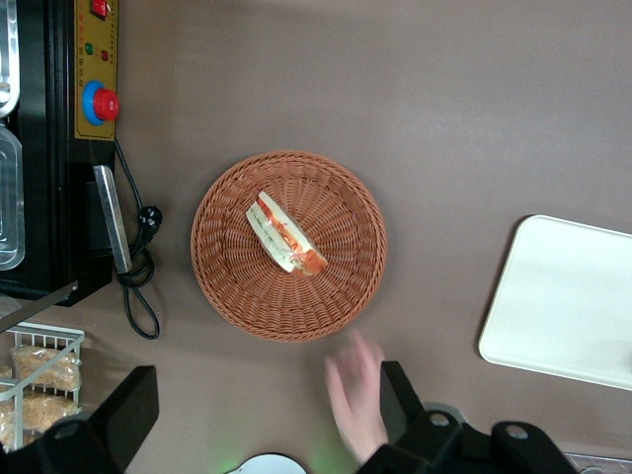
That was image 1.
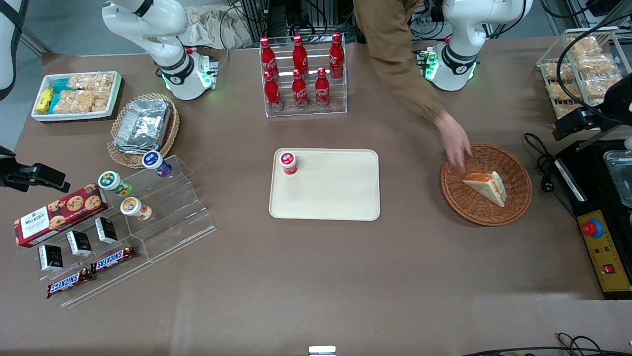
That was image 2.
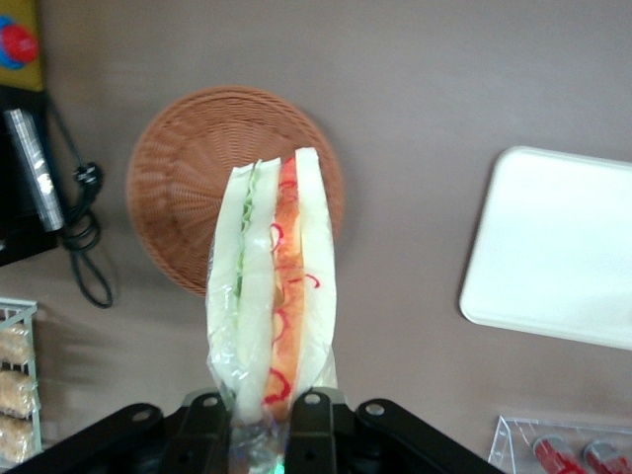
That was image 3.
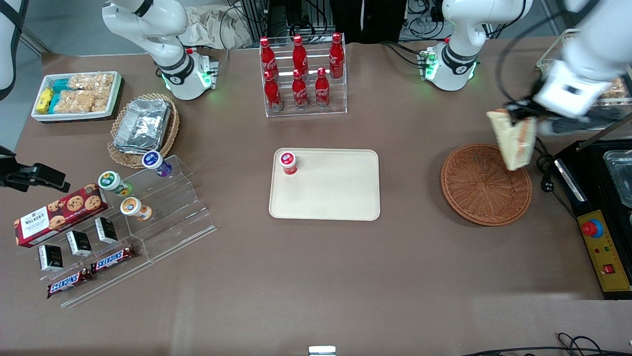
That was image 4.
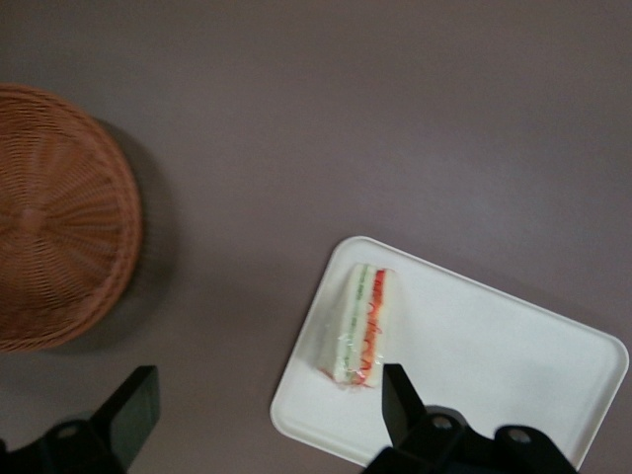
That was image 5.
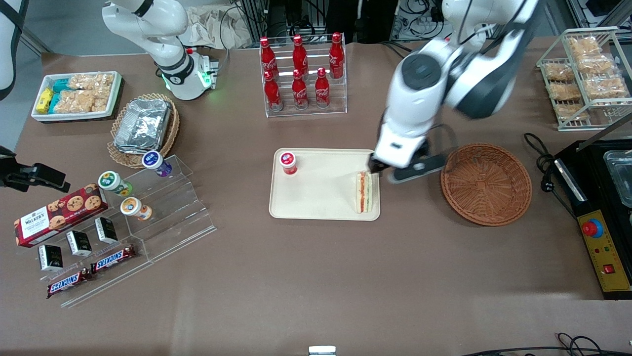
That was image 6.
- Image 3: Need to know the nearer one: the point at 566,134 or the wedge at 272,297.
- Of the wedge at 272,297 and the point at 566,134, the one nearer the lens is the wedge at 272,297.
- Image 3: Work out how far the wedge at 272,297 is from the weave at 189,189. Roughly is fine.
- Going straight from the wedge at 272,297 to the weave at 189,189 covers 18 inches.
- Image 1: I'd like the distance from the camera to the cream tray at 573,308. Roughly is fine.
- The camera is separated from the cream tray at 573,308 by 25 inches.
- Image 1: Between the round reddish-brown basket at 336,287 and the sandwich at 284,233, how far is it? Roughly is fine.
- The 3D distance between the sandwich at 284,233 and the round reddish-brown basket at 336,287 comes to 6 inches.
